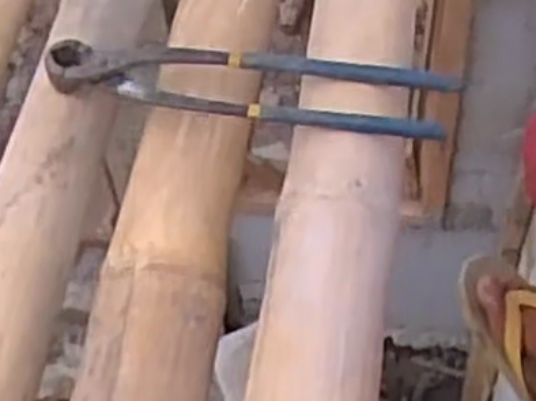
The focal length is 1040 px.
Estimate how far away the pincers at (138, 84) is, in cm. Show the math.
Endpoints: (50, 47), (452, 92)
Physical size ≈ 21.5 cm
Apparent size = √((452 - 50)² + (92 - 47)²) = 405 px
Depth = focal length · physical size / apparent size = 1040 · 21.5 / 405 = 55.2 cm
